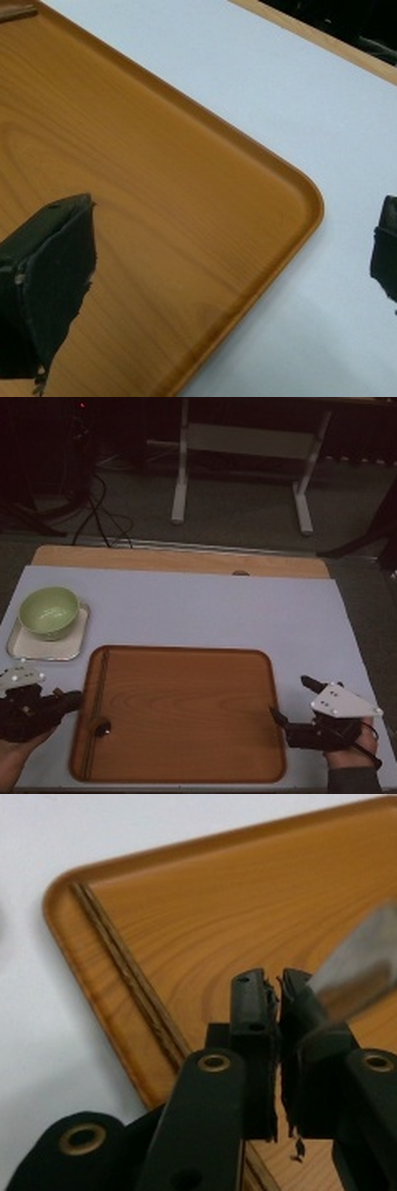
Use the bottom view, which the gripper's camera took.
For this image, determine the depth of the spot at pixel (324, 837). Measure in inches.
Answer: 13.0 inches
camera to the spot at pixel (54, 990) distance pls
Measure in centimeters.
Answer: 22.1 centimeters
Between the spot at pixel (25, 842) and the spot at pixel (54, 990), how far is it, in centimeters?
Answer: 11.6 centimeters
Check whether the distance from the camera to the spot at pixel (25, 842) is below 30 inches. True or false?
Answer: True
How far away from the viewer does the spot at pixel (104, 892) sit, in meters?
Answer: 0.256 meters
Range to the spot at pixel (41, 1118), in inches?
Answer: 7.4 inches
